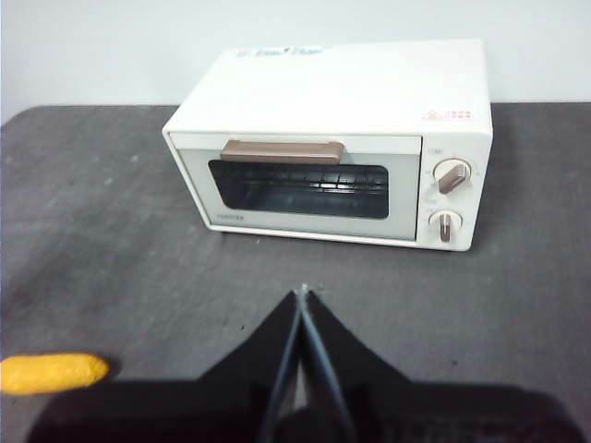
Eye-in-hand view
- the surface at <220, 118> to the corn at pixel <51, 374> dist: 344 millimetres
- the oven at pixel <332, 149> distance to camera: 431 millimetres
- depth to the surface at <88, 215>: 705 millimetres
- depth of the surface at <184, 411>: 53 millimetres
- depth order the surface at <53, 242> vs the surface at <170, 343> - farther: the surface at <53, 242>
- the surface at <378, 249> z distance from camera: 568 millimetres
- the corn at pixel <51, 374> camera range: 465 millimetres
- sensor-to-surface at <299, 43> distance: 769 millimetres
